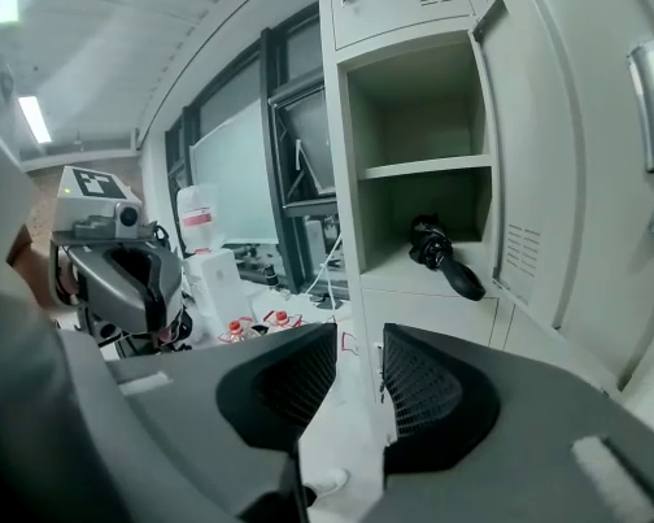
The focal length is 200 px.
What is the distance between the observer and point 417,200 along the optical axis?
24.64 inches

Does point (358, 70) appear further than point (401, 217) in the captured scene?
No

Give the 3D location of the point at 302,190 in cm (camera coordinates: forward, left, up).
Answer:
(150.1, 20.2, 56.0)

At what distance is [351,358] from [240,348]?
0.90 metres

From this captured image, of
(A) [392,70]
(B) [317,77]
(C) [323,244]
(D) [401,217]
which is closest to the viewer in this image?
(A) [392,70]

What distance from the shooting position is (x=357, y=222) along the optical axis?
1.204ft

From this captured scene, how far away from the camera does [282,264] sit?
5.603 ft

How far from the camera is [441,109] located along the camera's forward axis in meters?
0.45

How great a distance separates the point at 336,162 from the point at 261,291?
1.64 metres

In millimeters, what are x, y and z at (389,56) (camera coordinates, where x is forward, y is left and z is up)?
(221, -95, 358)

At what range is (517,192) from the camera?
172mm

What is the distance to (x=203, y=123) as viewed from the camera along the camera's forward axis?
6.431 ft

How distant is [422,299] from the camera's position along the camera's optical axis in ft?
1.11

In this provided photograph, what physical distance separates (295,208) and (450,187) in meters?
1.07

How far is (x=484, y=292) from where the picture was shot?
21.4cm

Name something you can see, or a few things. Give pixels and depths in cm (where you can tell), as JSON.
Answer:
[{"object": "open locker", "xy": [421, 184], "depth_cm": 59.9}, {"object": "black folded umbrella", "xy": [439, 252], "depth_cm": 31.4}, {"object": "locker door", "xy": [571, 152]}]

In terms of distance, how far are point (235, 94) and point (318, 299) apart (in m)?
2.09

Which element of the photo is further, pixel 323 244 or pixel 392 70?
pixel 323 244
